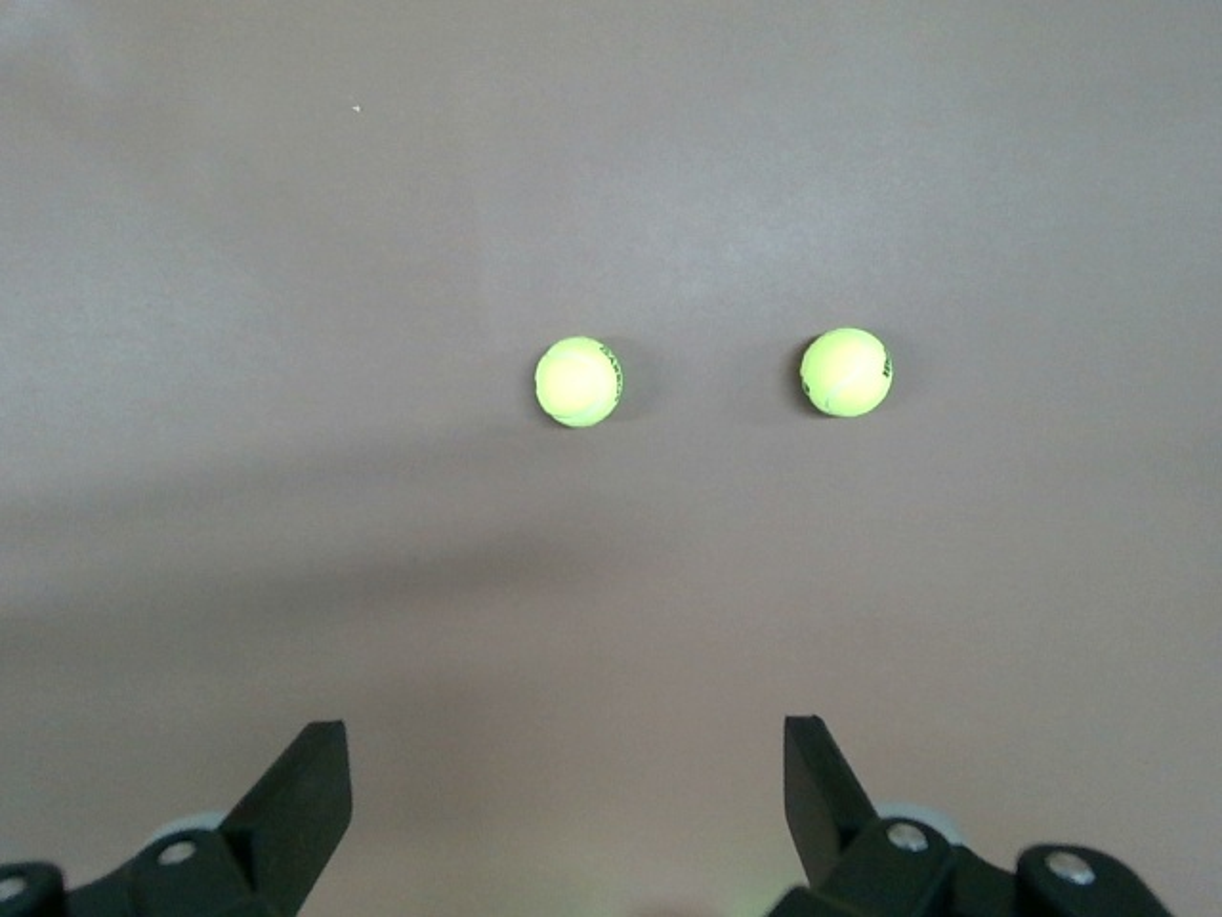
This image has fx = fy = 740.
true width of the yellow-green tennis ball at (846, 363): 65 mm
